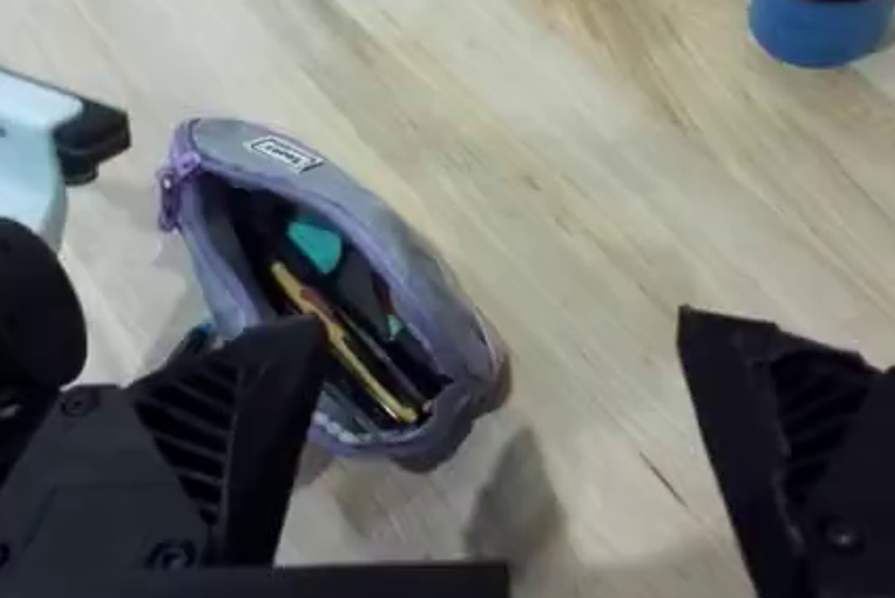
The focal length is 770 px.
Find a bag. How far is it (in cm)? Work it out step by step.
Pixel: (366, 303)
Opposite edges: (177, 129), (461, 442)
Apparent span = sqrt((461 - 177)^2 + (442 - 129)^2) = 423 px
Physical span: about 21.4 cm
Depth = focal length * physical span / apparent span = 770 * 21.4 / 423 = 39.0 cm
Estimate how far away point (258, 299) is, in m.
0.366
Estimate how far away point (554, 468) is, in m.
0.388
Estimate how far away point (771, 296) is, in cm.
39.4
